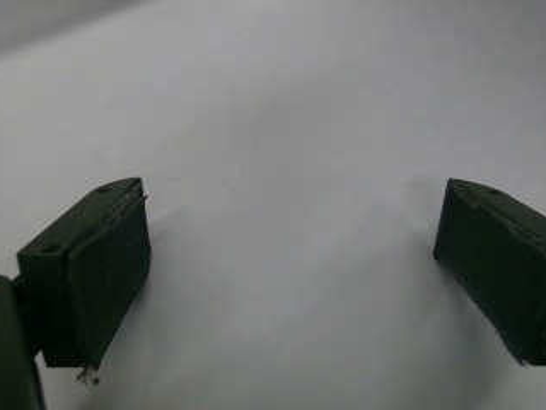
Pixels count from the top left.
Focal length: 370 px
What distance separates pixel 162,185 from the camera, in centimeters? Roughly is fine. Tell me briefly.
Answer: Somewhere near 11 cm.
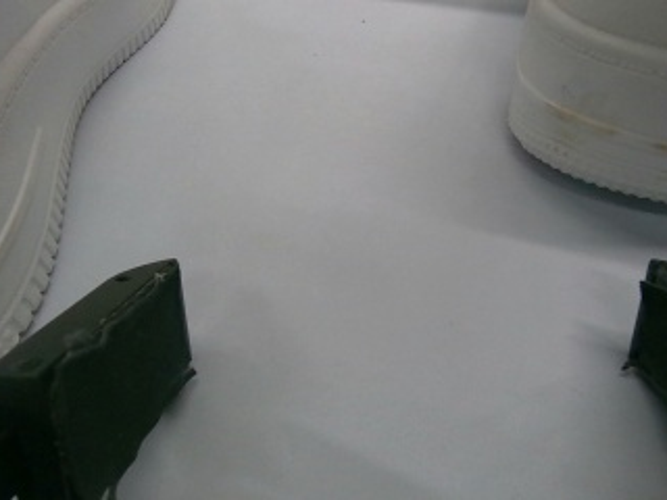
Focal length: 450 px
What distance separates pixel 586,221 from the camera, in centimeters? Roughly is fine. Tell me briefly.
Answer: Somewhere near 12 cm.
